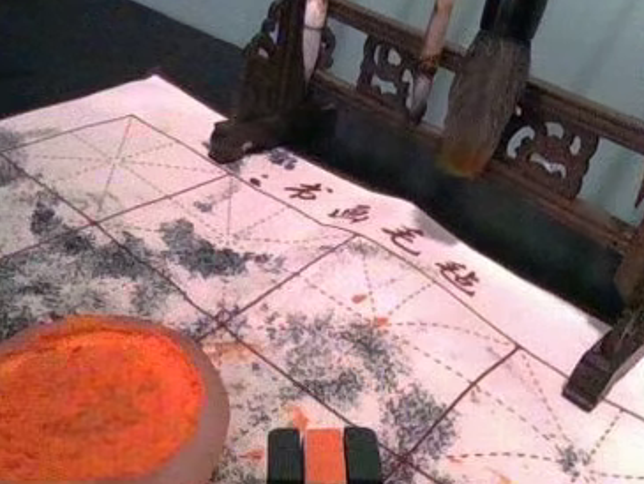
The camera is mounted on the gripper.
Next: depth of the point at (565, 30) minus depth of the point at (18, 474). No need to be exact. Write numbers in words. two hundred sixteen millimetres
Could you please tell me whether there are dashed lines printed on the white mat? Yes, there are.
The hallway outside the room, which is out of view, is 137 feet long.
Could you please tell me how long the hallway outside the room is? The hallway outside the room is 137 feet long.
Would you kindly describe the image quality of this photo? Somewhat soft and grainy.
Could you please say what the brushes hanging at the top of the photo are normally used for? They are normally used for calligraphy or painting with ink.
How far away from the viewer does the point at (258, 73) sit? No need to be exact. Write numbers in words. four hundred twenty-three millimetres
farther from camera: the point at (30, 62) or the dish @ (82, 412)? the point at (30, 62)
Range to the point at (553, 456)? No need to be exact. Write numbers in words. two hundred seventy-one millimetres
